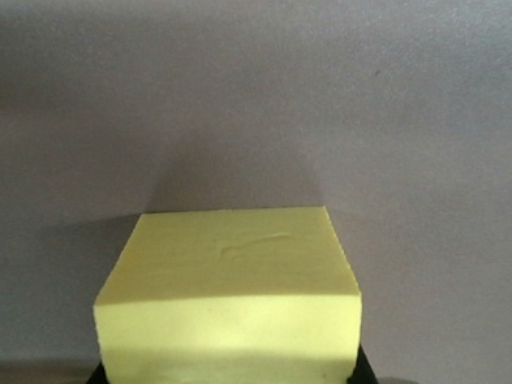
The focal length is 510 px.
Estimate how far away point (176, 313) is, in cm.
11.2
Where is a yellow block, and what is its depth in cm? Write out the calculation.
Position in the image: (229, 309)
Opposite edges: (99, 341), (358, 341)
Size in the image = 358 - 99 = 259 px
Physical size ≈ 6.0 cm
Distance = focal length × physical size / size in the image = 510 × 6.0 / 259 = 11.8 cm
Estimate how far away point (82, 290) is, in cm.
17.7
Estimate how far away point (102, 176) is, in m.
0.166
